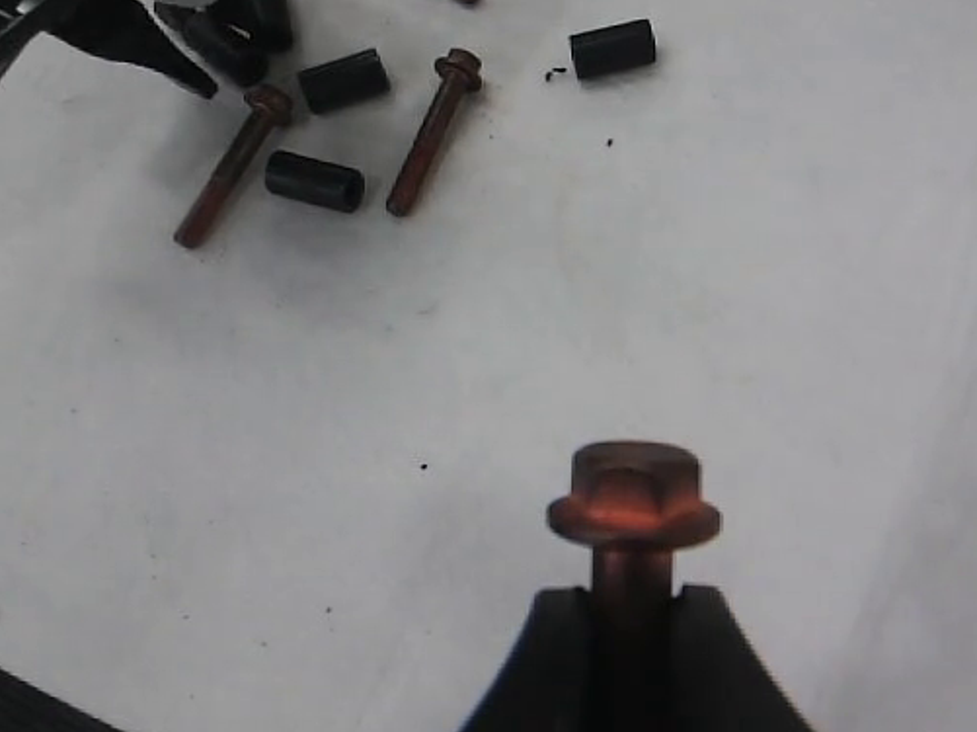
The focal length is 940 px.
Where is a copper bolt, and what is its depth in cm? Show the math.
Pixel: (270, 102)
Endpoints: (175, 239), (280, 91)
Span in the image = sqrt((280 - 175)**2 + (239 - 91)**2) = 181 px
True span ~ 7.4 cm
Distance from the camera = focal length * true span / span in the image = 940 * 7.4 / 181 = 38.4 cm
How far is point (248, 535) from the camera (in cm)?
34.7
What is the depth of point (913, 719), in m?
0.315
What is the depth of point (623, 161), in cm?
39.2
